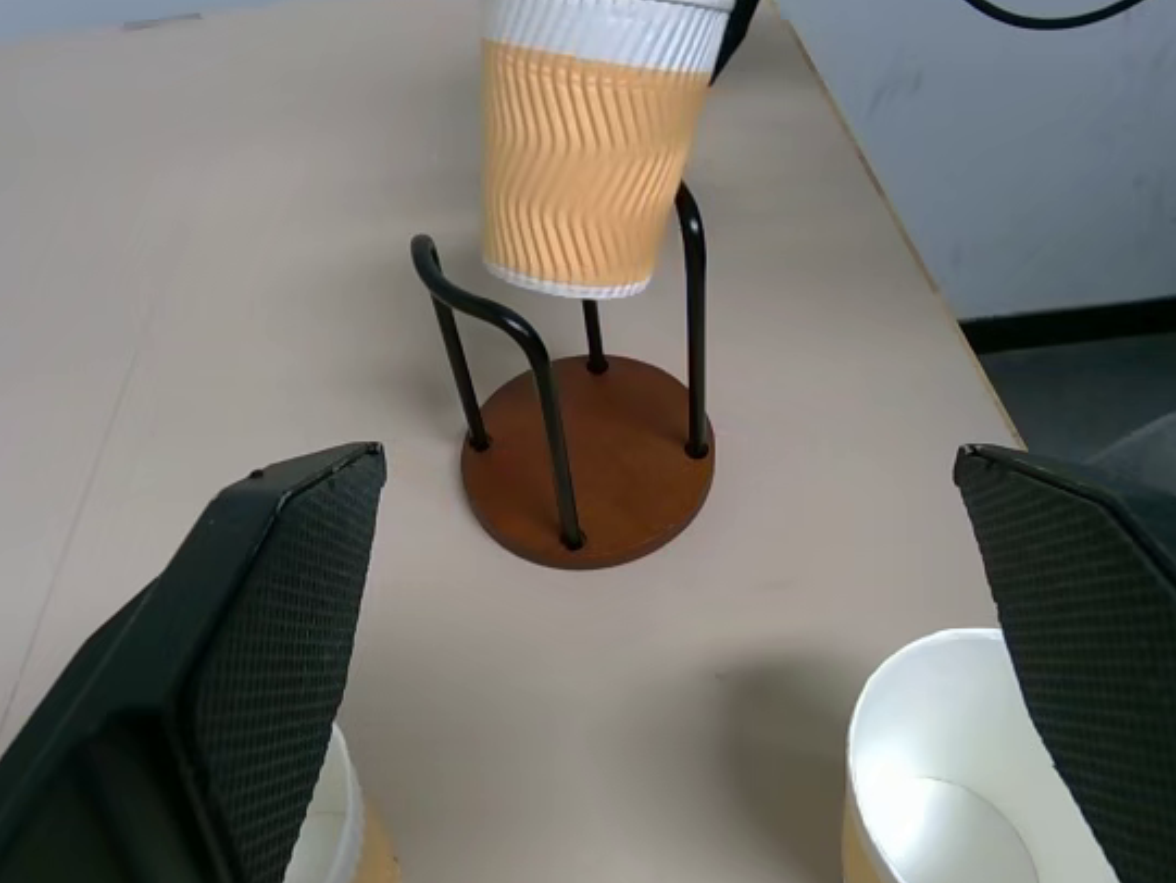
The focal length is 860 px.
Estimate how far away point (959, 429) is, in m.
0.34
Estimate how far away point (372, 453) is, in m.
0.10
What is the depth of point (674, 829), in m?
0.24
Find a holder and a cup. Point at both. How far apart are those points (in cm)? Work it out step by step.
Holder: at (642, 457), depth ≈ 32.6 cm
Cup: at (598, 55), depth ≈ 22.0 cm
Difference in the image plane ≈ 11.2 cm
Depth difference = 32.6 - 22.0 = 10.6 cm
Distance = sqrt(difference in the image plane^2 + depth difference^2) = sqrt(11.2^2 + 10.6^2) = 15.4 cm
